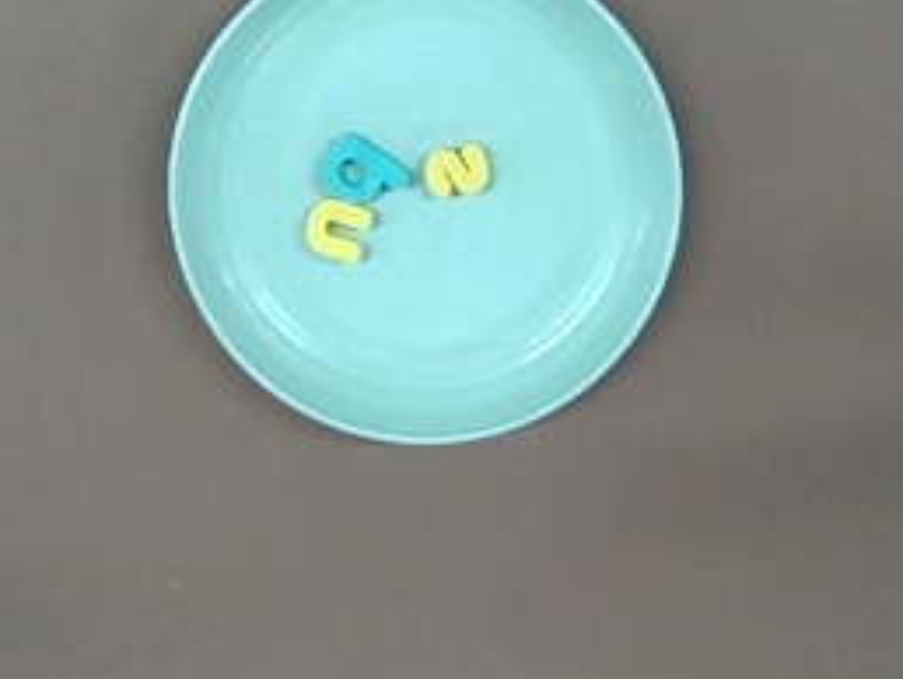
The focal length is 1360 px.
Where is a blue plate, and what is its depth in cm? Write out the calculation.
Position in the image: (491, 302)
Opposite edges: (245, 9), (607, 370)
Size in pixels = sqrt((607 - 245)^2 + (370 - 9)^2) = 511 px
Physical size ≈ 19.9 cm
Distance = focal length * physical size / size in pixels = 1360 * 19.9 / 511 = 53.0 cm
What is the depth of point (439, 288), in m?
0.55
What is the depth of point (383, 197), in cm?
54.3
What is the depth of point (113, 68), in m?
0.54
